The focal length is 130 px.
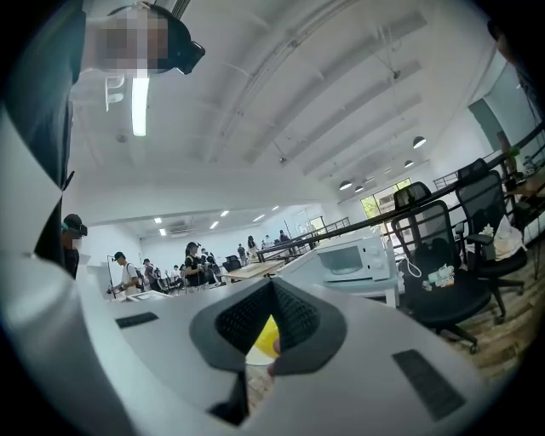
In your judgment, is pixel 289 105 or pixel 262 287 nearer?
pixel 262 287

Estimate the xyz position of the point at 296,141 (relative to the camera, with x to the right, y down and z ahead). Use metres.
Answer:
(0.717, -2.241, 3.653)

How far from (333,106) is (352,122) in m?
1.01

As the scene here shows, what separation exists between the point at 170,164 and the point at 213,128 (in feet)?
4.15

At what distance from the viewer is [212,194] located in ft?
9.13

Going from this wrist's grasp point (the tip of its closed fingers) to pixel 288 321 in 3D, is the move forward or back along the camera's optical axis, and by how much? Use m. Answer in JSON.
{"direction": "back", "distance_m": 0.027}

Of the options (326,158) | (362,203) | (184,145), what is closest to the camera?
(184,145)

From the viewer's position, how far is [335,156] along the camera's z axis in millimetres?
4407

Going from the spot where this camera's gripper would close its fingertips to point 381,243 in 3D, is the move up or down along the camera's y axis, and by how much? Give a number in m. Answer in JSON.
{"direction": "down", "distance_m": 0.090}

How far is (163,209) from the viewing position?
2004mm

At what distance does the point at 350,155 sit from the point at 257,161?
394.4 centimetres

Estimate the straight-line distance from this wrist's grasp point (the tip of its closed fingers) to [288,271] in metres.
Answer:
0.57

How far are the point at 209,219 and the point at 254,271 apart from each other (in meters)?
3.94

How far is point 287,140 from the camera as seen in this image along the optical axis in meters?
3.49

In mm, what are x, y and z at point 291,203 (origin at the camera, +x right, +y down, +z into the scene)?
(638, -355, 4503)

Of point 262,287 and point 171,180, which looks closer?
point 262,287

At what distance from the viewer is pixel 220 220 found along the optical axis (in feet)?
17.18

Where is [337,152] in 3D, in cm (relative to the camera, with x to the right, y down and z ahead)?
(236.2, -229.0, 419.9)

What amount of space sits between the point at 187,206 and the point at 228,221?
9.902ft

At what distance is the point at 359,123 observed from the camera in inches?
123.56

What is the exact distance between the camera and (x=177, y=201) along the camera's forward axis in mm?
2225

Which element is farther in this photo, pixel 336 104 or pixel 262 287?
pixel 336 104

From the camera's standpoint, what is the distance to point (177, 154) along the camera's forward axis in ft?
7.62

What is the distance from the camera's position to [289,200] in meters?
4.42

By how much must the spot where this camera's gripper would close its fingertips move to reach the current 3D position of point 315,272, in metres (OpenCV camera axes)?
(0.277, 0.322, 0.659)

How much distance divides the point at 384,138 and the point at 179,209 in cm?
704.0

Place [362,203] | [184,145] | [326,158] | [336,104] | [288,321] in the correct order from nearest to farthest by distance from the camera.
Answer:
[288,321] → [184,145] → [336,104] → [326,158] → [362,203]
